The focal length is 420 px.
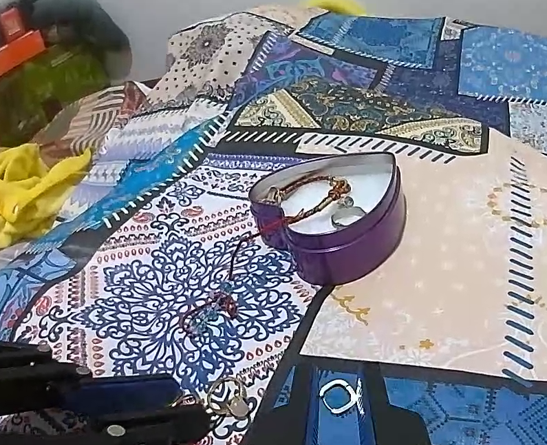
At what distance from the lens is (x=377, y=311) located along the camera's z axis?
20.4 centimetres

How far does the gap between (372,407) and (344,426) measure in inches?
3.10

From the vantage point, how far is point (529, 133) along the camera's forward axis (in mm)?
510

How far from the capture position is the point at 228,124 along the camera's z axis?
1.383 feet

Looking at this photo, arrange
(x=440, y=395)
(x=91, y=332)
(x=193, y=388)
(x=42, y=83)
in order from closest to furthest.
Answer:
(x=440, y=395) < (x=193, y=388) < (x=91, y=332) < (x=42, y=83)

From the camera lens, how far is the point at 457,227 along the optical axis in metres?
0.245

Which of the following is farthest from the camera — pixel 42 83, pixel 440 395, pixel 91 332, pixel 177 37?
pixel 42 83

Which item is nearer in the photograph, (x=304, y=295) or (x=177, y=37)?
(x=304, y=295)

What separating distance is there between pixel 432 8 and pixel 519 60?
80.0 centimetres

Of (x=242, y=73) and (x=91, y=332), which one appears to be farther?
(x=242, y=73)

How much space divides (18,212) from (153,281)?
441 mm

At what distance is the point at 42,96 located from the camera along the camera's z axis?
146.5 centimetres

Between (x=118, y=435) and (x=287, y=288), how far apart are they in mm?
130

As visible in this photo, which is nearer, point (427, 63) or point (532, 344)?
point (532, 344)

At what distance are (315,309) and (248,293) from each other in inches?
1.82

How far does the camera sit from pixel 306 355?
0.194 metres

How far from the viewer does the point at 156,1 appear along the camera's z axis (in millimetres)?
1545

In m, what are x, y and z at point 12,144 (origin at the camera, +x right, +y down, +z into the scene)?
(-1.186, -0.380, 1.642)

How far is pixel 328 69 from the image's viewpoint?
638 mm

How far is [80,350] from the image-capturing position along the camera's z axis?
0.209 m

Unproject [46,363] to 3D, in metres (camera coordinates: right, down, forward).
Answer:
(-0.106, 0.060, 0.168)

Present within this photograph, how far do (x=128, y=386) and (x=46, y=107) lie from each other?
4.608 feet

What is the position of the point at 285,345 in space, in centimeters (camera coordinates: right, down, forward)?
(0.5, 6.0, 20.4)
